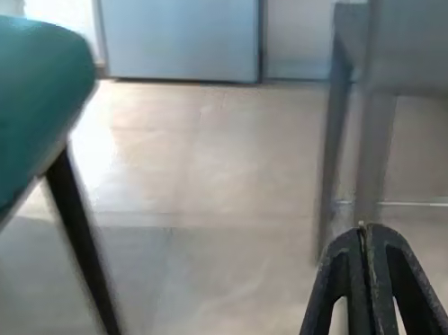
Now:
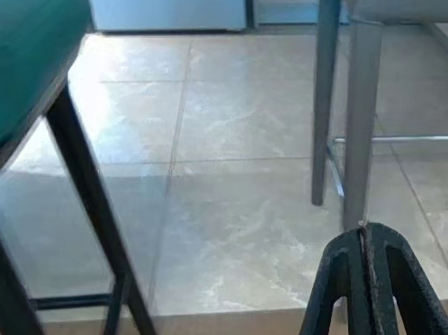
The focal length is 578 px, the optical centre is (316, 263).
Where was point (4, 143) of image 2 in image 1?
out of view
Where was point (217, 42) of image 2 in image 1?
[227, 93]
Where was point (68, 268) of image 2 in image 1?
[60, 322]
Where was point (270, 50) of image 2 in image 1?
[279, 104]
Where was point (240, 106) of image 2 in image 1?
[247, 159]
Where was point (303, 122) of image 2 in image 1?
[309, 178]
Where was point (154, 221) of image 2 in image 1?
[152, 274]
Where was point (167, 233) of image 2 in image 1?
[164, 288]
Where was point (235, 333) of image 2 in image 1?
out of view
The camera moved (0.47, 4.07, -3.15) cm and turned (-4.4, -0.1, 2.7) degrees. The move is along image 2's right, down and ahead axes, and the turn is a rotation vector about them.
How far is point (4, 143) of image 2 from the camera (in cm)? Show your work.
In image 1: out of view, so can't triangulate
Depth ~ 45.3 cm
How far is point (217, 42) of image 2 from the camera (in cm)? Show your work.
In image 1: (227, 93)
Lens distortion: small
Corrected for the turn = (227, 93) rotated by (4.4, 0.1, -2.7) degrees = (217, 48)
Parallax in y = 48 - 42 = 6 px, too small to triangulate
Depth ~ 233.3 cm
